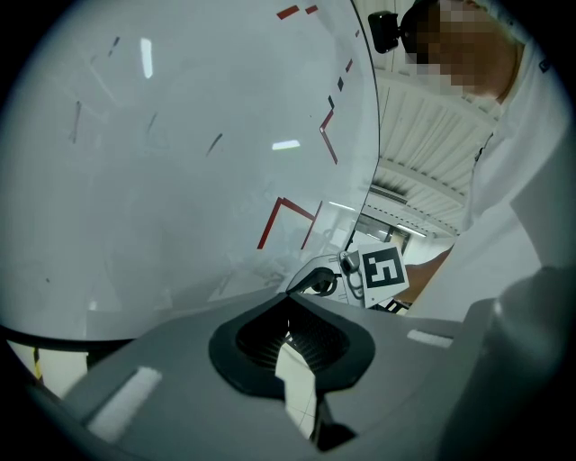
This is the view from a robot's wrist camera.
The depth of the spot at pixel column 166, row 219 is 9.0 centimeters.
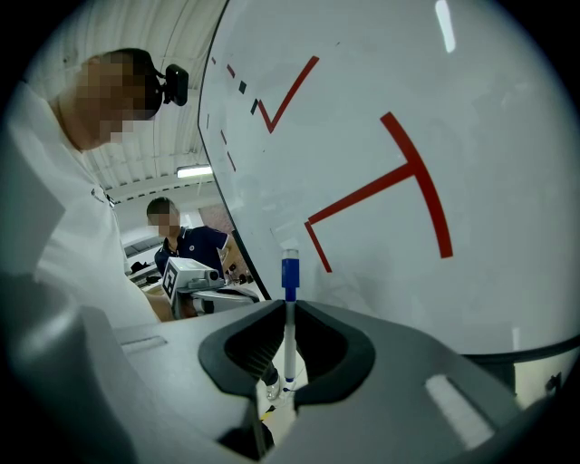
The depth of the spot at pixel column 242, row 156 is 26.3 centimeters.
